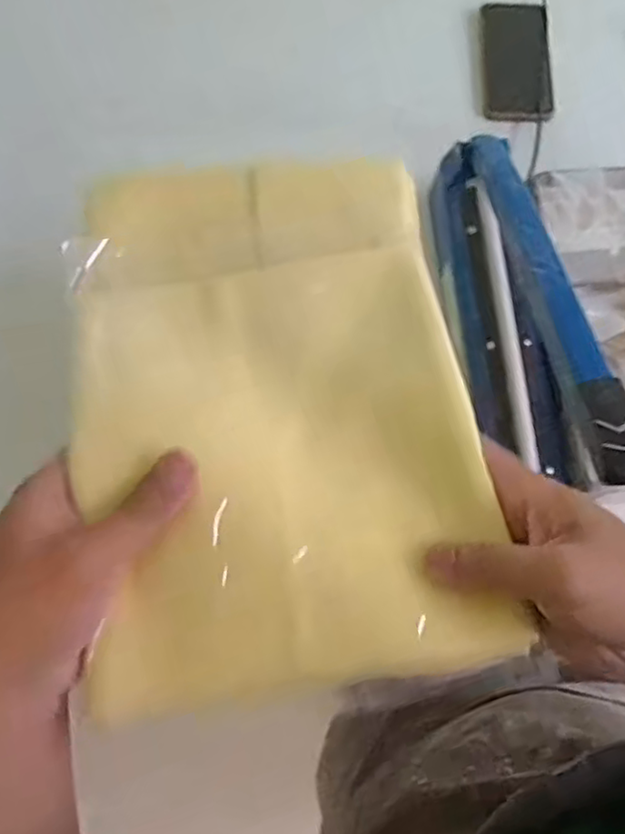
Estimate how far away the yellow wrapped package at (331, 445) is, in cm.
34.5
